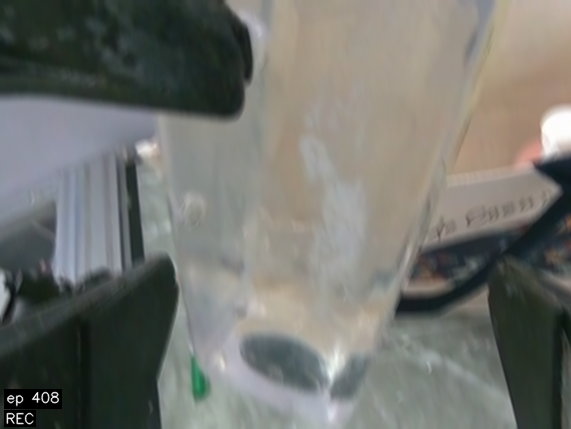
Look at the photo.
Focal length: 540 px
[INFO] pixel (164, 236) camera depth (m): 0.659
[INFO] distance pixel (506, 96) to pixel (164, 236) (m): 0.419
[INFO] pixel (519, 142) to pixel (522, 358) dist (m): 0.379
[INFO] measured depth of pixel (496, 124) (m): 0.439
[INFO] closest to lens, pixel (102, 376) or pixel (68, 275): pixel (102, 376)
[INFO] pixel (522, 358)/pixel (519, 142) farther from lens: pixel (519, 142)
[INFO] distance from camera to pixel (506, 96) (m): 0.409
